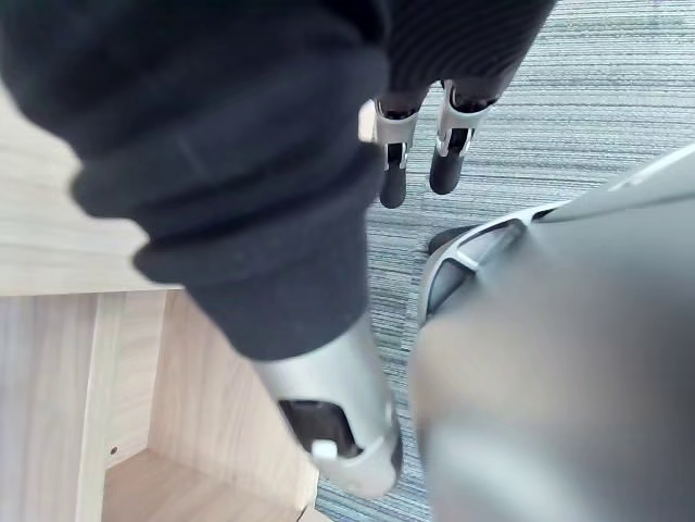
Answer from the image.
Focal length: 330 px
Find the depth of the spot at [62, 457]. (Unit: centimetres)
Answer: 19.6 centimetres
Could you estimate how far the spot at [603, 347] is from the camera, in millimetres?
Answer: 98 millimetres
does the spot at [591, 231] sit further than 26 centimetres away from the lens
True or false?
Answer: False
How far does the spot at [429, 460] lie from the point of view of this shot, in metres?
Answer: 0.130 metres
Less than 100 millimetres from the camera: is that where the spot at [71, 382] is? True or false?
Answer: False
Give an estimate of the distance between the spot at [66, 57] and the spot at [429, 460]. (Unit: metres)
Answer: 0.152 metres
